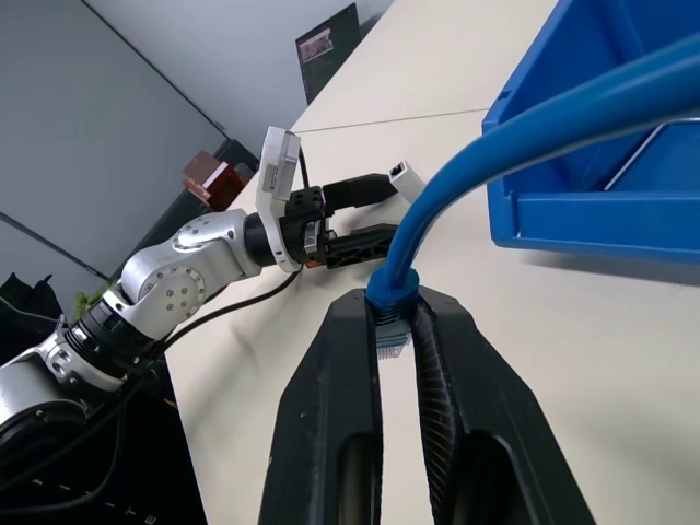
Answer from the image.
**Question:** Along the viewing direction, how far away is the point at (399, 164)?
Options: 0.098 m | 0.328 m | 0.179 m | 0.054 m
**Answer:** 0.328 m

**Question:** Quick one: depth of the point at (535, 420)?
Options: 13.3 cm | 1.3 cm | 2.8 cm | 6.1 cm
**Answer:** 6.1 cm

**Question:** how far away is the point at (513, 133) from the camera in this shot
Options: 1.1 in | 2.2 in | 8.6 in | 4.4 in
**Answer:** 2.2 in

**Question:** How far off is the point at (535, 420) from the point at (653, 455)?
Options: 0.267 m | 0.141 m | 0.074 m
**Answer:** 0.141 m

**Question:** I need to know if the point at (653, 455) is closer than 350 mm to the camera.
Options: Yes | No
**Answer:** Yes

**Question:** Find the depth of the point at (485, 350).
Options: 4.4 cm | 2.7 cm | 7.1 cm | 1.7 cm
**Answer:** 7.1 cm

